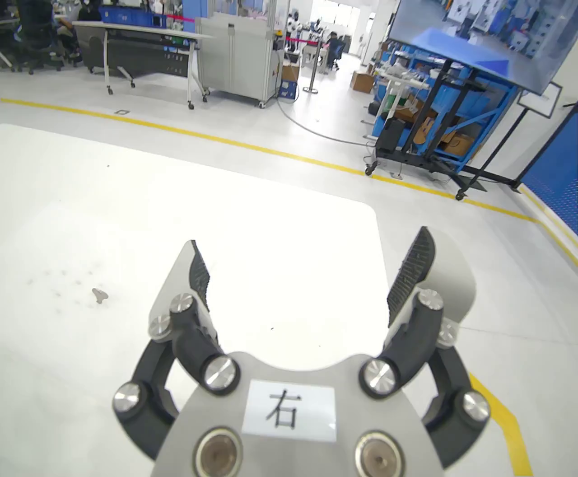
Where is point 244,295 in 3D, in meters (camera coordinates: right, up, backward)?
(-0.063, -0.091, -0.288)

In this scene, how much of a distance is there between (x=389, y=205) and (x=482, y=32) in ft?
4.720

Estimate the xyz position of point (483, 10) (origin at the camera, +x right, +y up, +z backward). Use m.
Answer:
(1.359, 1.542, -1.310)

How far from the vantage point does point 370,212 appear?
46.1 cm

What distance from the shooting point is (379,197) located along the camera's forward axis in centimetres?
179.9

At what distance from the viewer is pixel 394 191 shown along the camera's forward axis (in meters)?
1.896

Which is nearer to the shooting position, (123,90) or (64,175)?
(64,175)

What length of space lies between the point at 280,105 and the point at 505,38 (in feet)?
8.008

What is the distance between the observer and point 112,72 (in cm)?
291.9

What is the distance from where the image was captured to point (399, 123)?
6.383ft

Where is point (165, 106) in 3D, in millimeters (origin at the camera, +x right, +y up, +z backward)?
(-1485, 1423, -2410)

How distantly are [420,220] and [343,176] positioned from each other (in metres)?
0.727

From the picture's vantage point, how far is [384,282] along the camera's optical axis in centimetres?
34.3

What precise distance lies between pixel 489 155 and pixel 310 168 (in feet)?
7.143

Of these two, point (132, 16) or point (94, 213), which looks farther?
point (132, 16)

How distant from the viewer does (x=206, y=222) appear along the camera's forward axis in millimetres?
360

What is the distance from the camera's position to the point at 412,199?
185.1 centimetres

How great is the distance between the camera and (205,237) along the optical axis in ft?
1.115

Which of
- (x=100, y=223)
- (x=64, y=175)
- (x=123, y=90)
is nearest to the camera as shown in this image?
(x=100, y=223)

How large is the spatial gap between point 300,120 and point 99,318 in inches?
115.59

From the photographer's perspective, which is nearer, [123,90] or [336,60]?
[123,90]

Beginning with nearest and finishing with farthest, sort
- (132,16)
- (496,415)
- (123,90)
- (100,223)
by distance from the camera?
(100,223)
(496,415)
(132,16)
(123,90)

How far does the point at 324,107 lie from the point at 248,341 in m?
3.741
